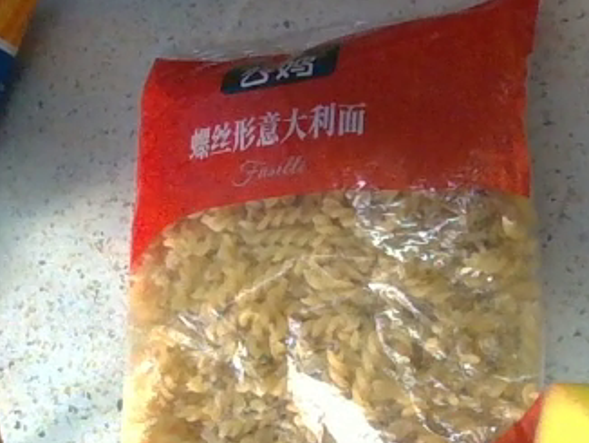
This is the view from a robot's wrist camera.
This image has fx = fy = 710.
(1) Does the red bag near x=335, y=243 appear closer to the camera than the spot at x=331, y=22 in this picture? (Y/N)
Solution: Y
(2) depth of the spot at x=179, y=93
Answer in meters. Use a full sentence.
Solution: The camera is separated from the spot at x=179, y=93 by 0.295 meters.
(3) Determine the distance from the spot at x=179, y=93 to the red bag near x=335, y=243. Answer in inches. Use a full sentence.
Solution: Measured in 3D, the distance from the spot at x=179, y=93 to the red bag near x=335, y=243 is 3.9 inches.
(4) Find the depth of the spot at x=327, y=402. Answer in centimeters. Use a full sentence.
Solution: The range from the camera to the spot at x=327, y=402 is 24.7 centimeters.
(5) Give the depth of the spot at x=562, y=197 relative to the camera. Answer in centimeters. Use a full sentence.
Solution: The spot at x=562, y=197 sits 26.3 centimeters from the camera.
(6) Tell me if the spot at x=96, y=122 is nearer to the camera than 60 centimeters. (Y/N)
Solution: Y
